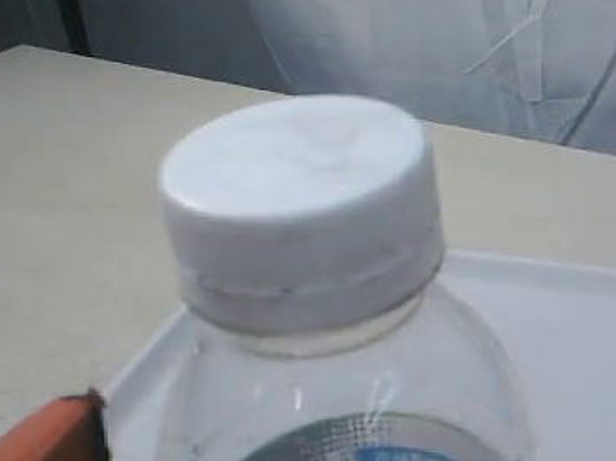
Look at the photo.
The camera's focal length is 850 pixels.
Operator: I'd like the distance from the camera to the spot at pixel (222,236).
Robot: Approx. 0.107 meters
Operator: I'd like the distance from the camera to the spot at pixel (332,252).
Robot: Approx. 0.105 meters
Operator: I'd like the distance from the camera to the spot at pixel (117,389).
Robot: Approx. 0.429 meters
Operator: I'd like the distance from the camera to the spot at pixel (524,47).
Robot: Approx. 0.651 meters
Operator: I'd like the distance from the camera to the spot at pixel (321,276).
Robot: Approx. 0.107 meters
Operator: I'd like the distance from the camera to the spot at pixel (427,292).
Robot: Approx. 0.120 meters
